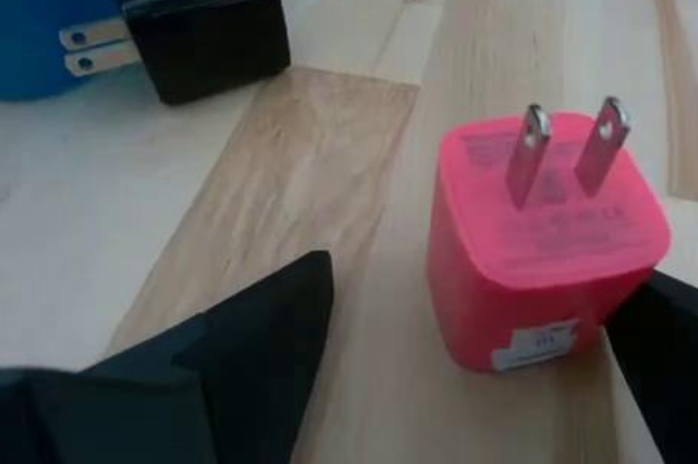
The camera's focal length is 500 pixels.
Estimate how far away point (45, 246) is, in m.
0.11
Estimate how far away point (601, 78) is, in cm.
14.8
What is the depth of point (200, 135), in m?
0.13
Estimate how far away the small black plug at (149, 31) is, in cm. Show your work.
Physical size ~ 5.6 cm
Edges: (70, 49), (280, 2)
Apparent size = sqrt((280 - 70)**2 + (49 - 2)**2) = 215 px
Distance = focal length * physical size / apparent size = 500 * 5.6 / 215 = 13.0 cm
